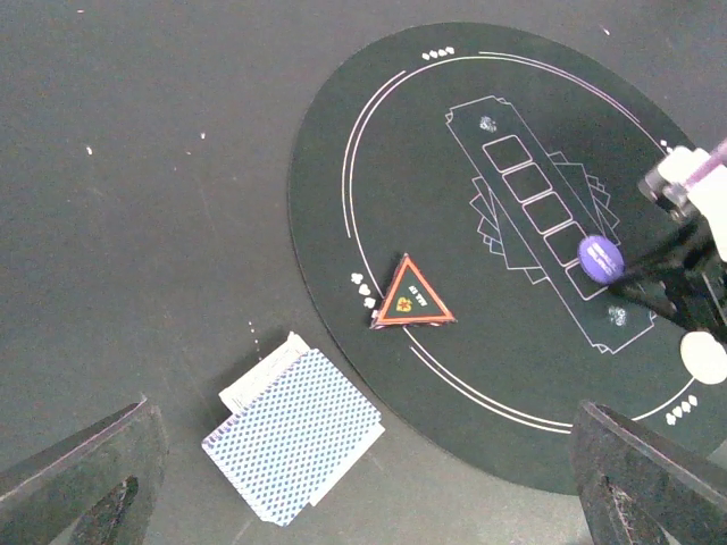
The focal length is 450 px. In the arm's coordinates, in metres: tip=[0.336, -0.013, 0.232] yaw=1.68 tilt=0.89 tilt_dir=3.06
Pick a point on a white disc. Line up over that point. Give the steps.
White disc: pixel (702, 354)
Where the gripper would land: (297, 458)
Gap right in the image ≈ 0.363 m
Gap up in the image ≈ 0.092 m
Image right, in the arm's axes = (cos(yaw), sin(yaw)) = (cos(1.68), sin(1.68)) = (-0.109, 0.994)
Image up, in the arm's axes = (-sin(yaw), cos(yaw)) = (-0.994, -0.109)
Move = gap right × image right + gap up × image up = 0.363 × (-0.109, 0.994) + 0.092 × (-0.994, -0.109) = (-0.131, 0.351) m
Goal = tip + move = (0.336, -0.013) + (-0.131, 0.351) = (0.205, 0.338) m
Length of the move = √((-0.131)² + 0.351²) = 0.375 m
Lined up to begin with (within 0.02 m)? 0.375 ≥ 0.02, so no
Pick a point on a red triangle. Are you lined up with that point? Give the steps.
Red triangle: pixel (412, 303)
Where the gripper would land: (297, 458)
Gap right in the image ≈ 0.083 m
Gap up in the image ≈ 0.113 m
Image right, in the arm's axes = (cos(yaw), sin(yaw)) = (cos(1.68), sin(1.68)) = (-0.109, 0.994)
Image up, in the arm's axes = (-sin(yaw), cos(yaw)) = (-0.994, -0.109)
Move = gap right × image right + gap up × image up = 0.083 × (-0.109, 0.994) + 0.113 × (-0.994, -0.109) = (-0.121, 0.070) m
Goal = tip + move = (0.336, -0.013) + (-0.121, 0.070) = (0.215, 0.057) m
Length of the move = √((-0.121)² + 0.070²) = 0.140 m
Lined up (within 0.02 m)? 0.140 ≥ 0.02, so no
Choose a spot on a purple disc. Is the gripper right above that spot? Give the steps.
Purple disc: pixel (599, 256)
Where the gripper would land: (297, 458)
Gap right in the image ≈ 0.265 m
Gap up in the image ≈ 0.175 m
Image right, in the arm's axes = (cos(yaw), sin(yaw)) = (cos(1.68), sin(1.68)) = (-0.109, 0.994)
Image up, in the arm's axes = (-sin(yaw), cos(yaw)) = (-0.994, -0.109)
Move = gap right × image right + gap up × image up = 0.265 × (-0.109, 0.994) + 0.175 × (-0.994, -0.109) = (-0.203, 0.244) m
Goal = tip + move = (0.336, -0.013) + (-0.203, 0.244) = (0.133, 0.231) m
Length of the move = √((-0.203)² + 0.244²) = 0.317 m
Lined up (within 0.02 m)? 0.317 ≥ 0.02, so no
